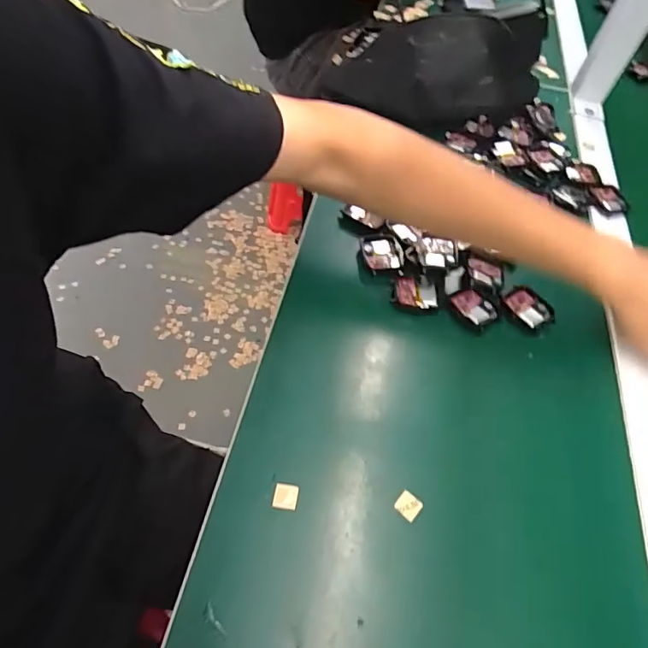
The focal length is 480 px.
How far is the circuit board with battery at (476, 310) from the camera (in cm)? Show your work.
Opposite edges: (457, 291), (489, 325)
Physical size ~ 4.2 cm
Apparent size = sqrt((489 - 457)**2 + (325 - 291)**2) = 47 px
Depth = focal length * physical size / apparent size = 480 * 4.2 / 47 = 42.9 cm
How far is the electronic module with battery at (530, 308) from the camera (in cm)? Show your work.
Opposite edges: (508, 291), (547, 325)
Physical size ~ 4.7 cm
Apparent size = sqrt((547 - 508)**2 + (325 - 291)**2) = 52 px
Depth = focal length * physical size / apparent size = 480 * 4.7 / 52 = 43.4 cm
